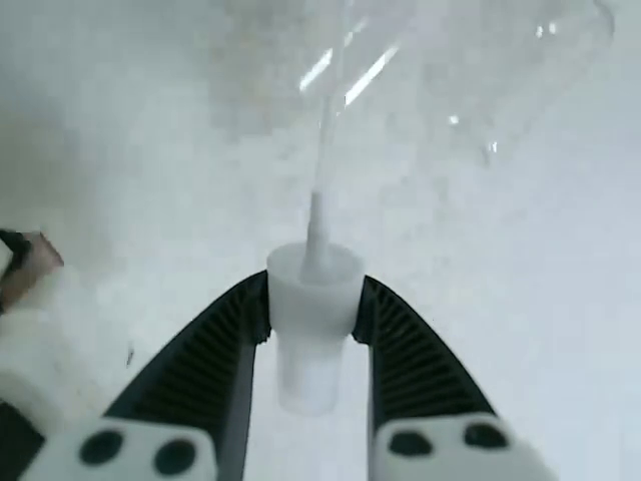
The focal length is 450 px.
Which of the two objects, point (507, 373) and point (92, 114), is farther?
point (507, 373)

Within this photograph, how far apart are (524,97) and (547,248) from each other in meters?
0.098

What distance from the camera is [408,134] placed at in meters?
0.233

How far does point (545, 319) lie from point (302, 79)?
229 mm

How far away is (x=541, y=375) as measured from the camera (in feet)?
1.066

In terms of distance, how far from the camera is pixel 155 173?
0.642ft

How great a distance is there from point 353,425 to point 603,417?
9.36 inches

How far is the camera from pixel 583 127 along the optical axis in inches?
10.82

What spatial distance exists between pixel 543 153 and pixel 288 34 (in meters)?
0.164

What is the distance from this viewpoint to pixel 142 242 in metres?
0.202

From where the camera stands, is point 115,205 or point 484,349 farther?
point 484,349

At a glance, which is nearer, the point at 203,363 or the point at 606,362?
the point at 203,363

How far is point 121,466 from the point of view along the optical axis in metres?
0.069

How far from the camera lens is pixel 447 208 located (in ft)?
0.832

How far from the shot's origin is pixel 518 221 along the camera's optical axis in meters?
0.275

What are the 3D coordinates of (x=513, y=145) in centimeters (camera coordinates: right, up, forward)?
(10.5, 5.4, 25.8)

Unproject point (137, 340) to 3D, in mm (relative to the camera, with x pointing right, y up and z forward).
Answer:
(-90, -47, 213)
